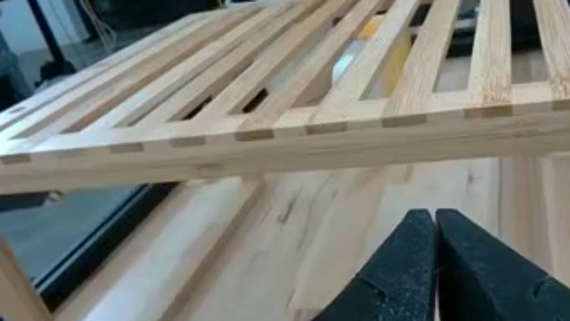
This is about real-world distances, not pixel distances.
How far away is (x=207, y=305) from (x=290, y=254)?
0.239ft

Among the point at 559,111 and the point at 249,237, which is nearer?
the point at 559,111

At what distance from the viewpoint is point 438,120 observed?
177mm

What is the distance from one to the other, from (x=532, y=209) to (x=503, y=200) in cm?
2.6

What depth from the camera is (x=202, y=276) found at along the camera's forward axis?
1.482 feet

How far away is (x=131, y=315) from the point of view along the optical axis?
429 mm

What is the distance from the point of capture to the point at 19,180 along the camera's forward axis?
0.253 m

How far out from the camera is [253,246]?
1.552 feet

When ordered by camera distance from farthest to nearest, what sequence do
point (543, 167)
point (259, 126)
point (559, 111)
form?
point (543, 167) > point (259, 126) > point (559, 111)

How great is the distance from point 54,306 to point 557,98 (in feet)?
1.383

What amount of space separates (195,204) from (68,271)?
0.130 metres

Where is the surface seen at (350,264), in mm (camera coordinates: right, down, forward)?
(51, 79, 413)

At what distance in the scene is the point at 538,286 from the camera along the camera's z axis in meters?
0.068

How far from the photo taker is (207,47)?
1.078ft

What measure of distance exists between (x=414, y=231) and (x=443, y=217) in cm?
1.0

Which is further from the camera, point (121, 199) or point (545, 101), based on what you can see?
point (121, 199)

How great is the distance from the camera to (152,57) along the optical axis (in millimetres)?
346

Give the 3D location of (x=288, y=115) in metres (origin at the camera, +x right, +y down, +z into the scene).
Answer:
(0.002, -0.017, 0.209)

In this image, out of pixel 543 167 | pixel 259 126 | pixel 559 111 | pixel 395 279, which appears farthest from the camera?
pixel 543 167

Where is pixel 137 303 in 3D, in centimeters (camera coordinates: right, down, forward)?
(-10.9, 10.8, 44.0)

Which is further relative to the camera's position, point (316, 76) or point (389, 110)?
point (316, 76)

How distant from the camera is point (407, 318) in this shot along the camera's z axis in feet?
0.205
